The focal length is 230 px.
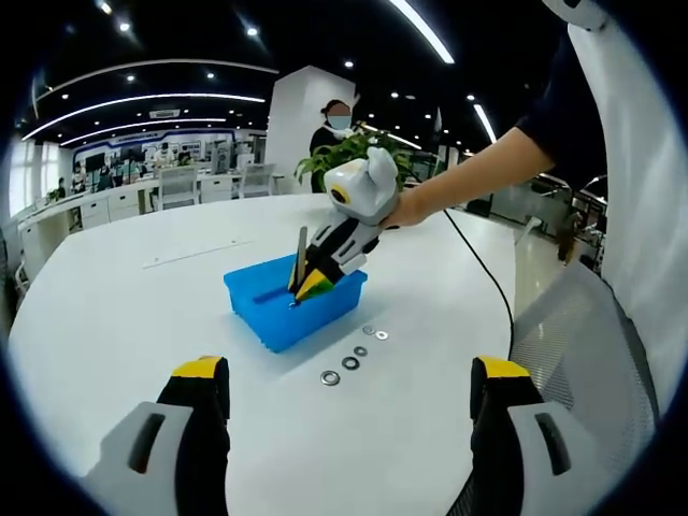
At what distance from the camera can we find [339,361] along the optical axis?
0.232m

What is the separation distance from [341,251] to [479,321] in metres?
0.258

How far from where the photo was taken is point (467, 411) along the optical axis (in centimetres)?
17.0

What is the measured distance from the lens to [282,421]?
15.3 cm

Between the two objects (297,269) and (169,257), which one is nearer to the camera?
(297,269)

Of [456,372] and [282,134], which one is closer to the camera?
[456,372]

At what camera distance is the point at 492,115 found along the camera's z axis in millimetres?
3102

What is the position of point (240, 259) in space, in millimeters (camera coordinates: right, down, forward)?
(-222, 1, 429)

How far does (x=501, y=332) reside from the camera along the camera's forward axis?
295mm

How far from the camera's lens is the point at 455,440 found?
140 mm

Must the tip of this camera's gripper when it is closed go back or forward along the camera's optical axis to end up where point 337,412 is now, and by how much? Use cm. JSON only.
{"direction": "forward", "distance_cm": 5.6}

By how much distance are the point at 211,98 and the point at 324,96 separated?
2.974 m

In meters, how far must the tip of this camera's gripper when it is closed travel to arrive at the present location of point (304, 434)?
0.101

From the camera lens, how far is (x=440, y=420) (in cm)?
16.3

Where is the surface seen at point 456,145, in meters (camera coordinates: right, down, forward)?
(2.675, -2.816, 4.686)

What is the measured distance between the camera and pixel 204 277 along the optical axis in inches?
13.55

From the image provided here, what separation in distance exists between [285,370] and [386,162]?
9.53 inches

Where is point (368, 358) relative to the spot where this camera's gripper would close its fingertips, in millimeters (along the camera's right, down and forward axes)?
(19, 55, 126)

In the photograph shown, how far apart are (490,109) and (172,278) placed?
15.998 feet

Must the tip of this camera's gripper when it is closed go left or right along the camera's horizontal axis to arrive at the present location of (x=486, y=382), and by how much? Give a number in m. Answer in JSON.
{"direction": "right", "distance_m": 0.056}

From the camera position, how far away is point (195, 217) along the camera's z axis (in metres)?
0.671

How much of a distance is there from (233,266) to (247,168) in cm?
264.9

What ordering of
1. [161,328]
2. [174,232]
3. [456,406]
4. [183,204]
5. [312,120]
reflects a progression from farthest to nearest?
[312,120], [183,204], [174,232], [161,328], [456,406]

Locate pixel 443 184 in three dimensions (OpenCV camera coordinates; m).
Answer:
(0.124, -0.097, 0.267)

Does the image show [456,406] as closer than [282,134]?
Yes

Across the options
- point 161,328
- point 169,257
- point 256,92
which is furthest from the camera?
point 256,92

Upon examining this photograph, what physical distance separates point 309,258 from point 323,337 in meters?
0.101
